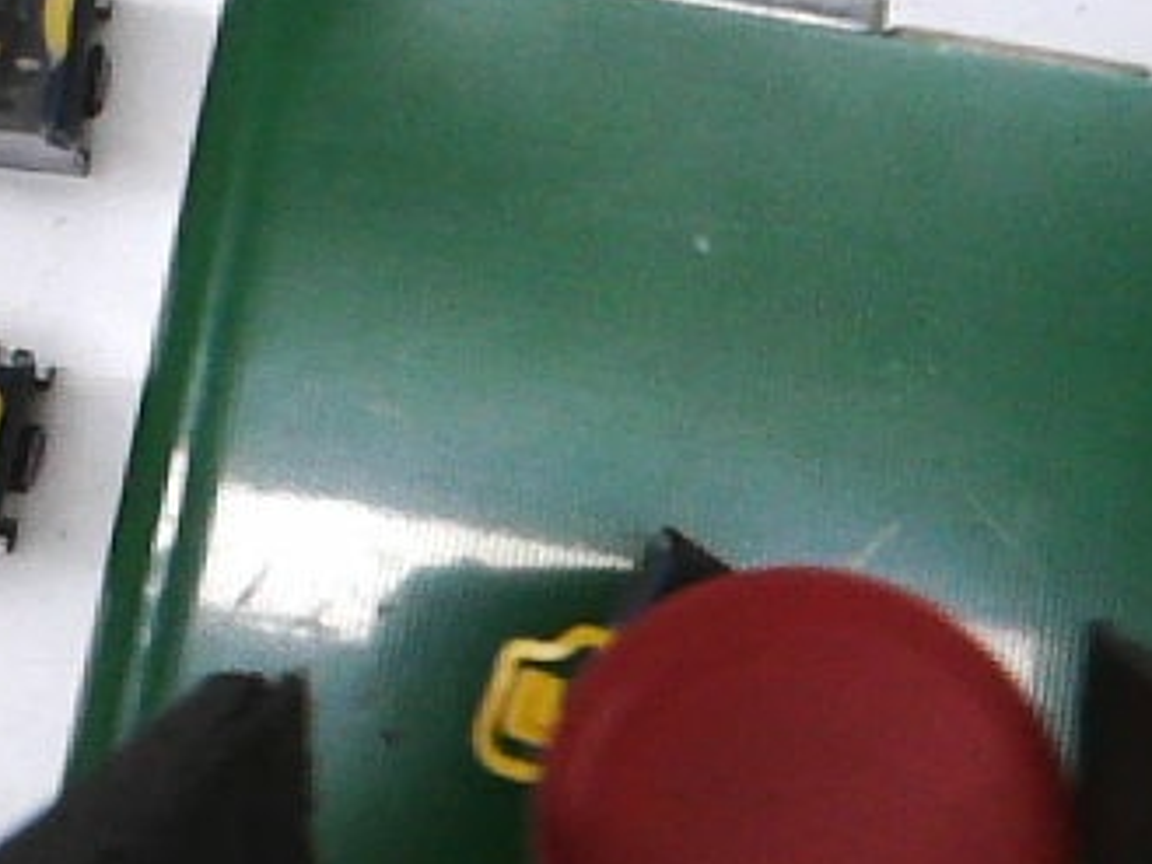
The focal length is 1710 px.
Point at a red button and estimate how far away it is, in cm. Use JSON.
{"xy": [803, 799], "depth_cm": 12.9}
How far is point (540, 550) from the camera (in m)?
0.197
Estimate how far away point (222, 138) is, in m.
0.203
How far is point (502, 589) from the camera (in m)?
0.196
